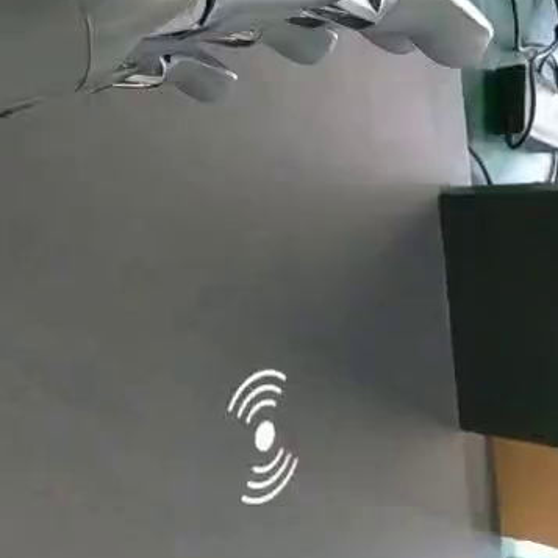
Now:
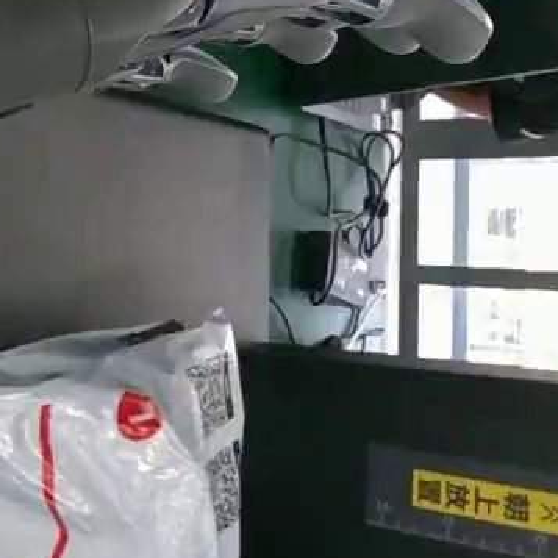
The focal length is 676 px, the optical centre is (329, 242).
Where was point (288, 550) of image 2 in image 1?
[519, 406]
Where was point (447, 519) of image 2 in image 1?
out of view
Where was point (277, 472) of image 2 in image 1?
[500, 320]
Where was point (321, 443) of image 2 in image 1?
[549, 283]
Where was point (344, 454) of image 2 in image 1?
out of view
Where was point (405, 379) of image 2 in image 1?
out of view
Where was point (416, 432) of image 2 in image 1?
out of view
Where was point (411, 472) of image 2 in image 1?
out of view
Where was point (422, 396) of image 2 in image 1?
out of view
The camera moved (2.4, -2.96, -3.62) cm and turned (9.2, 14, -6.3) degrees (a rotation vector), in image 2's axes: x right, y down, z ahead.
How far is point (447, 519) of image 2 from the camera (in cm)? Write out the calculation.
Same point in image 1: out of view, so can't triangulate
Depth by eye ~ 34.0 cm
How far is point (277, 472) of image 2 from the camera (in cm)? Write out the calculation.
Same point in image 1: (500, 320)
Lens distortion: small
Without the rotation = (500, 320) rotated by (-9.2, -14, 6.3) degrees = (319, 439)
Parallax in x = 319 - 277 = 42 px
Pixels from centre = 319 - 329 = -10 px
Depth = (focal length * move right - pixels from centre * move ahead) / parallax = (676 * 2.4 - (-10) * (-3.62)) / 42 = (1622.4 - 36.2) / 42 = 1586.2 / 42 = 37.8 cm
